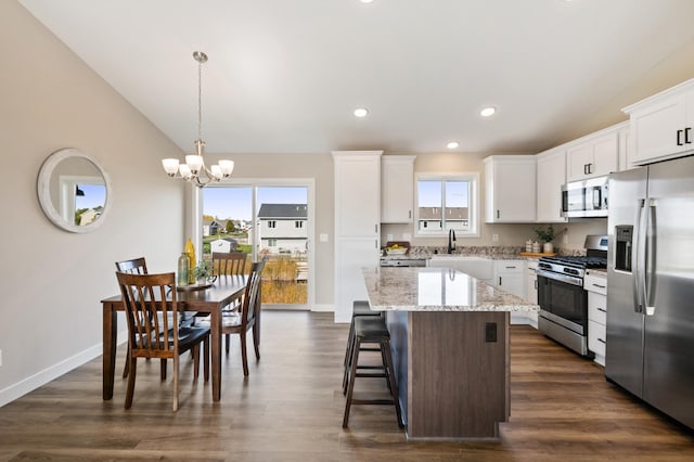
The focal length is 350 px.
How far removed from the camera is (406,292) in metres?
2.27

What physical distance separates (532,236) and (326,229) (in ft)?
10.2

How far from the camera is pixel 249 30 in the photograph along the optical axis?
3.03 metres

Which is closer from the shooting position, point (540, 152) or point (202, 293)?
point (202, 293)

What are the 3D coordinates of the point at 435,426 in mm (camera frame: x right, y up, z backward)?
(551, -1219, -2154)

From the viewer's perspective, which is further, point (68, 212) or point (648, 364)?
point (68, 212)

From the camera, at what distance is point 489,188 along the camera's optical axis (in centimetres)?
504

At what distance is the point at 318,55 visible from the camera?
332cm

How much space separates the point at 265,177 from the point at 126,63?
2263 mm

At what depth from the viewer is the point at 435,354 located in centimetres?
213

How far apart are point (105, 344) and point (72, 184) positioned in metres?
1.61

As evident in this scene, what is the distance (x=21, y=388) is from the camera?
107 inches

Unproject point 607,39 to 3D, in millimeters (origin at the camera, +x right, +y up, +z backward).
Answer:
(2314, 1698, -3068)

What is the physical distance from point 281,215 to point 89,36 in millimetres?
3028

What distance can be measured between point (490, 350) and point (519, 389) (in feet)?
3.33

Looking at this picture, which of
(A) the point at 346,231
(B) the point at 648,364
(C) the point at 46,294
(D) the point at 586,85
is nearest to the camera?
(B) the point at 648,364

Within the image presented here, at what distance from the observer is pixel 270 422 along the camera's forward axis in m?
2.36

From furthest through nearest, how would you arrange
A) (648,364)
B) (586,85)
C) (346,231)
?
(346,231)
(586,85)
(648,364)

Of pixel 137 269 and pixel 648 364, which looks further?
pixel 137 269

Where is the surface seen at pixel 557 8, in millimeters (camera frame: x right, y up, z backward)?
(1688, 1783, -2768)

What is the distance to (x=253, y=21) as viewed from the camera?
2.93 meters

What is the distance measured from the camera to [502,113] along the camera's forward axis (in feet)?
13.8

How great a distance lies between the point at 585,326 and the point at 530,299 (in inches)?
41.8
